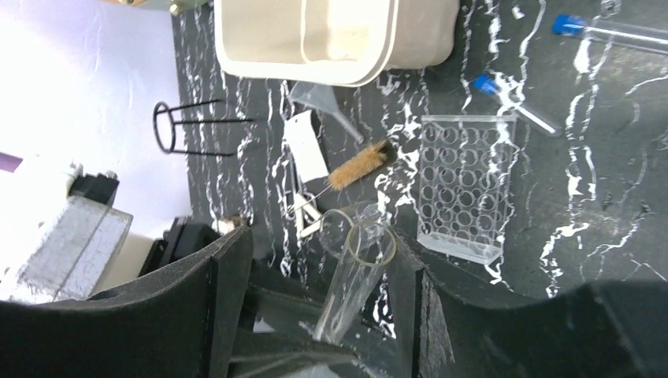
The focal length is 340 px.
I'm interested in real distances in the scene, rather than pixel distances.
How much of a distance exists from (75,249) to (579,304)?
0.148 m

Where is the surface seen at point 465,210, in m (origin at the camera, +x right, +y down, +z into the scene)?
(0.133, 0.019, 0.348)

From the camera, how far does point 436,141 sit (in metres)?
0.356

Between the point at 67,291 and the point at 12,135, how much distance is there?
722 millimetres

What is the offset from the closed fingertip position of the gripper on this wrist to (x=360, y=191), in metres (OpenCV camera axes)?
(0.041, -0.019, 0.294)

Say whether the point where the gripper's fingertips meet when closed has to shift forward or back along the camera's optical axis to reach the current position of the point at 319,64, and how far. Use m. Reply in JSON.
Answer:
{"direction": "forward", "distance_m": 0.107}

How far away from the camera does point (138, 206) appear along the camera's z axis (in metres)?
0.800

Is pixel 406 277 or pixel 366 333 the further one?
pixel 366 333

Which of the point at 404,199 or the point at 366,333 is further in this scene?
the point at 366,333

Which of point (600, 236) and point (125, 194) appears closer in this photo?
point (600, 236)

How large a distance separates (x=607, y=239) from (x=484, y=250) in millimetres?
101

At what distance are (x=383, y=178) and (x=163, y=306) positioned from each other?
35.7 centimetres

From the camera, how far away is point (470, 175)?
0.337 meters

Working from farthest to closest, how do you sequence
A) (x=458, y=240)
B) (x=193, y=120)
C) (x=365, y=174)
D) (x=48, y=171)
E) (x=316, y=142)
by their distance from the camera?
(x=193, y=120) > (x=316, y=142) > (x=365, y=174) > (x=458, y=240) > (x=48, y=171)

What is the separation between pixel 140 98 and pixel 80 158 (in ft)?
0.579

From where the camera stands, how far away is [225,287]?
112 mm

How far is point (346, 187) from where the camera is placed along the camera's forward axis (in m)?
0.460

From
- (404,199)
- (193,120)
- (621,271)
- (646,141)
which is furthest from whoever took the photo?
(193,120)

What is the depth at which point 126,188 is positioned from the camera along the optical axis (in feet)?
2.536

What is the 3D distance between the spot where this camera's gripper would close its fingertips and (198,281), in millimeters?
66

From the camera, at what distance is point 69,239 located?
0.122m

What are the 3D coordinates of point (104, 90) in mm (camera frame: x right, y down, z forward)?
(-478, -211, 702)

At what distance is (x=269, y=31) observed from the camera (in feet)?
1.231

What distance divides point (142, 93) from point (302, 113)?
1.570 feet

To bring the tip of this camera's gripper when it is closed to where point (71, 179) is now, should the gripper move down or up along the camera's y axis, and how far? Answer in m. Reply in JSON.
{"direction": "up", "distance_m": 0.023}

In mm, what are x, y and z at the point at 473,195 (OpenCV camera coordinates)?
(138, 3, 339)

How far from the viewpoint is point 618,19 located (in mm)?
241
